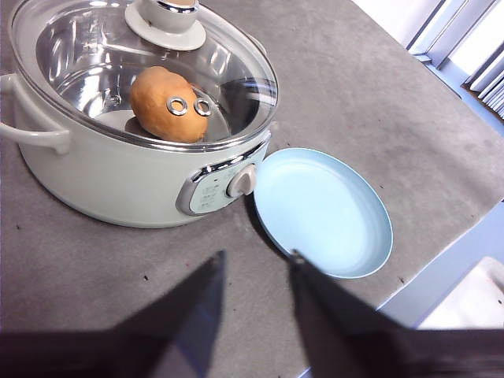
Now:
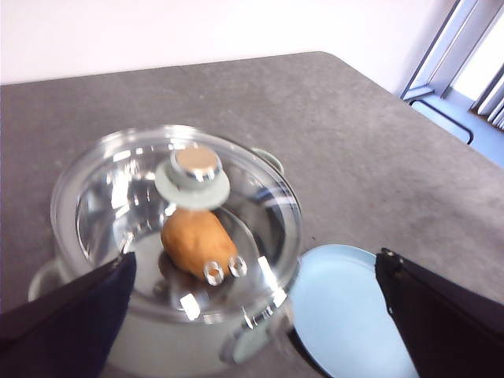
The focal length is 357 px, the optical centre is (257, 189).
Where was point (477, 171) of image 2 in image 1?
[459, 117]
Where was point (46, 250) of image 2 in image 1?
[8, 102]
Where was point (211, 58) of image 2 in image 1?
out of view
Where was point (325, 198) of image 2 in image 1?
[306, 112]
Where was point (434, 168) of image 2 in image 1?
[418, 107]
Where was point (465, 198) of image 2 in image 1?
[443, 137]
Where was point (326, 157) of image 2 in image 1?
[313, 77]
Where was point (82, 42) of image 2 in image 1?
out of view
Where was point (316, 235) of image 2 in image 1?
[291, 142]
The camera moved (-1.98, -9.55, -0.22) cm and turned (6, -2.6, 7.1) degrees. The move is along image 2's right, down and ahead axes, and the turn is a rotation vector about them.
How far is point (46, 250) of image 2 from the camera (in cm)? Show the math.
In image 1: (8, 102)
Lens distortion: small
With the camera's turn undone = (8, 102) rotated by (-6, 2.6, -7.1) degrees = (29, 171)
Shift in y = 171 − 250 = -79 px
Pixels from centre = 171 − 189 = -18 px
Depth = (focal length × move down − pixels from centre × move ahead) ÷ shift = (357 × (-9.55) − (-18) × (-0.22)) ÷ (-79) = (-3409.35 − 3.96) ÷ (-79) = -3413.31 ÷ (-79) = 43.2 cm
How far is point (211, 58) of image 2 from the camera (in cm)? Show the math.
In image 1: out of view, so can't triangulate
Depth by eye ≈ 88.7 cm
